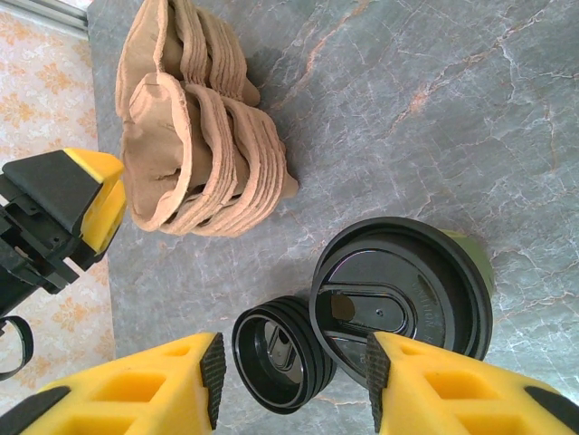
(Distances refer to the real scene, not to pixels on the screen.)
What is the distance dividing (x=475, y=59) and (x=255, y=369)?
30.8cm

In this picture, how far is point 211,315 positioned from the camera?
0.428m

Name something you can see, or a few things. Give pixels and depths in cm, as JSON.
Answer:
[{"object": "takeout coffee", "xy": [403, 304], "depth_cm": 15.3}]

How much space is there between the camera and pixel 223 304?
414 mm

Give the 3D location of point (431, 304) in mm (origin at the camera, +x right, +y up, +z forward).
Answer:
(57, -37, 146)

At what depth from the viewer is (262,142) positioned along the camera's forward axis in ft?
0.895

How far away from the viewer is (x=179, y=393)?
0.062 m

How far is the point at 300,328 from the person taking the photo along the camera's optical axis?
0.929 feet

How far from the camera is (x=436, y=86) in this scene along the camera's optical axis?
0.259 metres

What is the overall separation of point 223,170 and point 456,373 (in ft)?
0.645

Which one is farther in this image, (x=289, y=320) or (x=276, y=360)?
(x=276, y=360)

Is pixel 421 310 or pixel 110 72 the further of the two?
pixel 110 72

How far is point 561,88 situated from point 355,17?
0.545ft

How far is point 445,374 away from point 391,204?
224 mm

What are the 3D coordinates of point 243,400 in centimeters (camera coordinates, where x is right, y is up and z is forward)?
(-5.6, -21.0, 39.7)

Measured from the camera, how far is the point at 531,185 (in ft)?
0.738

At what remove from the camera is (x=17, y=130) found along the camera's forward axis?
589 millimetres

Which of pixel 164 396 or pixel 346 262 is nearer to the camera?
pixel 164 396
